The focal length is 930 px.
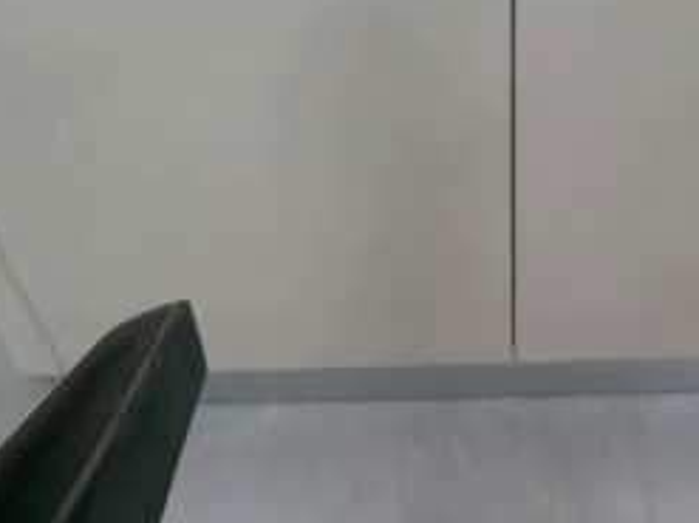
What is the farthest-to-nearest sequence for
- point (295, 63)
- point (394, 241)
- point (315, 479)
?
1. point (315, 479)
2. point (394, 241)
3. point (295, 63)

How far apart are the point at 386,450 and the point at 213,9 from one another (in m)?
0.424

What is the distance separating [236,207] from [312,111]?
10.0cm

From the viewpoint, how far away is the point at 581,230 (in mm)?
681

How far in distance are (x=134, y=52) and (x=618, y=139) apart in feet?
1.035

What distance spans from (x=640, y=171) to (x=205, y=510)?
462 millimetres

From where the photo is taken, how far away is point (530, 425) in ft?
2.779

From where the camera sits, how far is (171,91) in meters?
0.622

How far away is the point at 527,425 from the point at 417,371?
11.6 centimetres

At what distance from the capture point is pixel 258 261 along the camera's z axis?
2.344 ft

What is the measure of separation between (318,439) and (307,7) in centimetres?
41.7

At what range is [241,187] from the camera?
0.671m

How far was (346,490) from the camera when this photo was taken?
0.810 m

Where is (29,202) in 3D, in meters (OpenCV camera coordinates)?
(-0.218, -0.039, 0.686)

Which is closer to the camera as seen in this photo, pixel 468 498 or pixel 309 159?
pixel 309 159

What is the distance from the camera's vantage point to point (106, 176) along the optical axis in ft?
2.193

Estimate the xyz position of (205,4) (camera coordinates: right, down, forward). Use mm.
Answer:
(-82, -149, 581)

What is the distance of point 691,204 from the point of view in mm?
659

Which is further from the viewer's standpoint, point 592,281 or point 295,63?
point 592,281

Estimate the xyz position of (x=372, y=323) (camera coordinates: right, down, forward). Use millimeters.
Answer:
(20, 51, 754)

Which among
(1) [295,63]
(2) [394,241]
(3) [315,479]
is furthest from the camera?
(3) [315,479]

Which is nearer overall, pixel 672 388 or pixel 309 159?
pixel 309 159

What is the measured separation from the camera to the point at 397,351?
0.776 m
